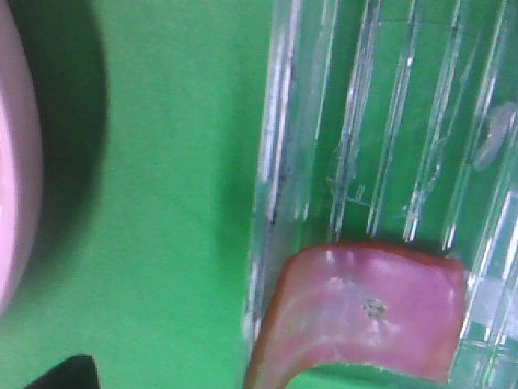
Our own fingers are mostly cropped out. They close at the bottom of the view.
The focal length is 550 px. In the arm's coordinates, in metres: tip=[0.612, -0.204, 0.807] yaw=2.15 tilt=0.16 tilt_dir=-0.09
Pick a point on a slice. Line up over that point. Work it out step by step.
Slice: at (364, 304)
Going straight down, the gripper lands at: (313, 280)
Gap right in the picture ≈ 0.015 m
Gap up in the picture ≈ -0.010 m
Picture right, in the arm's axes = (cos(yaw), sin(yaw)) = (cos(2.15), sin(2.15)) = (-0.547, 0.837)
Picture up, in the arm's axes = (-sin(yaw), cos(yaw)) = (-0.837, -0.547)
Move = gap right * picture right + gap up * picture up = 0.015 * (-0.547, 0.837) + (-0.010) * (-0.837, -0.547) = (0.000, 0.018) m
Target = tip + move = (0.612, -0.204) + (0.000, 0.018) = (0.612, -0.186) m
Length of the move = sqrt(0.000^2 + 0.018^2) = 0.018 m
Lined up before the move (within 0.02 m)? 0.018 < 0.02, so yes
